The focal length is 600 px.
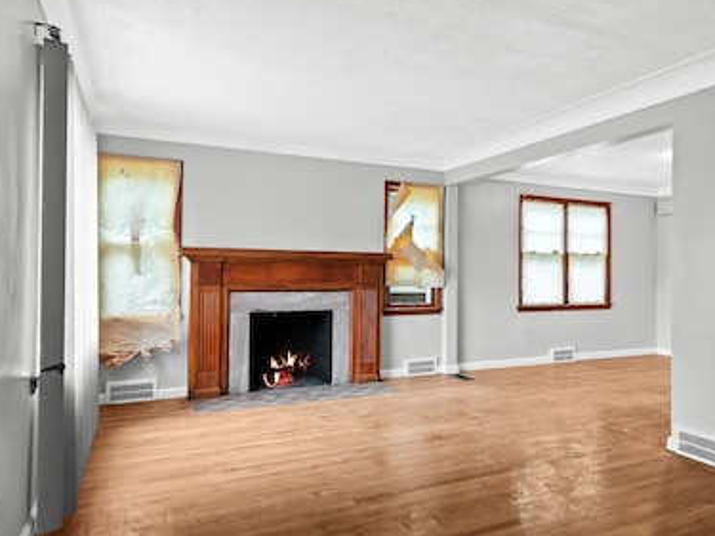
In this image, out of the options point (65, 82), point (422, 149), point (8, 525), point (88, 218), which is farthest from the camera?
point (422, 149)

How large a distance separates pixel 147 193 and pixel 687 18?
473 cm

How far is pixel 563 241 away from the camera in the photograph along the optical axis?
7.86 meters

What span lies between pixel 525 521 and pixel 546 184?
558cm

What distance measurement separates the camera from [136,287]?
576 centimetres

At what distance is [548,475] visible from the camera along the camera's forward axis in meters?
3.51

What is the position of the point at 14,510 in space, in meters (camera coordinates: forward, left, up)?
(2.65, 1.35, -0.97)

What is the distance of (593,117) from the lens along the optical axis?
14.8 ft

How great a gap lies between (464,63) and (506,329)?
4356 mm

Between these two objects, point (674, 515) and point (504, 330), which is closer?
point (674, 515)

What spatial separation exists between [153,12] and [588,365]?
6319mm

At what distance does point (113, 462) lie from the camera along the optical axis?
411 centimetres

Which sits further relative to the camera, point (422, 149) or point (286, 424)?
point (422, 149)

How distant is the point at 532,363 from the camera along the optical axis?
24.7 feet

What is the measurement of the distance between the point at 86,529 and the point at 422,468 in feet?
5.93

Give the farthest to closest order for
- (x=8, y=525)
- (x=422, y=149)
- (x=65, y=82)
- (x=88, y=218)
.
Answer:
(x=422, y=149) → (x=88, y=218) → (x=65, y=82) → (x=8, y=525)

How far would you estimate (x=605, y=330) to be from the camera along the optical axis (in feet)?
26.3

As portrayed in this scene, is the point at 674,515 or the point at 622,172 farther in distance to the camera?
the point at 622,172

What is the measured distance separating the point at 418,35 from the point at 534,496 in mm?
2696

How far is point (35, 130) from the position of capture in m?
3.00

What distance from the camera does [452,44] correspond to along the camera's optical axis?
11.7ft

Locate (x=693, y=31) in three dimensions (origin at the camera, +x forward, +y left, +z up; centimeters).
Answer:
(310, -188, 133)

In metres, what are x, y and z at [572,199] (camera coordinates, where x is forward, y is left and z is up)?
(7.88, -2.97, 0.94)
